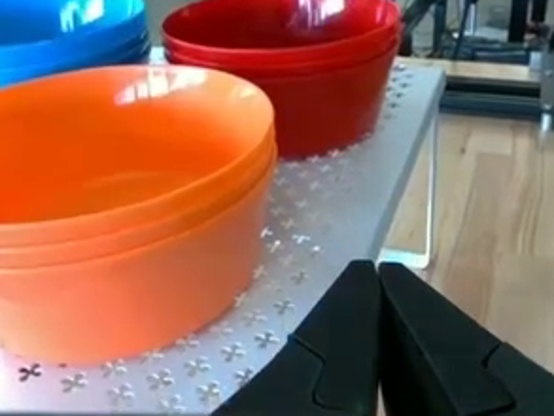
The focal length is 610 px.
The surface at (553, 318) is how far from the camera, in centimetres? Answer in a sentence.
The distance from the camera to the surface at (553, 318) is 41.0 cm.

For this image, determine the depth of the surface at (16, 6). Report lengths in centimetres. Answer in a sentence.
The z-distance from the camera to the surface at (16, 6) is 33.3 cm.

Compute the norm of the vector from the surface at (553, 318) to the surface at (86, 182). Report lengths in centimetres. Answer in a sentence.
Taking depth into account, the surface at (553, 318) and the surface at (86, 182) are 32.1 cm apart.

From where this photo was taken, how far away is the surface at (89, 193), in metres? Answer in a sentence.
Looking through the camera, the surface at (89, 193) is about 0.254 m away.

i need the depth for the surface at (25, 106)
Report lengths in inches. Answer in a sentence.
The range from the camera to the surface at (25, 106) is 9.4 in.

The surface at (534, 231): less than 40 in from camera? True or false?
true

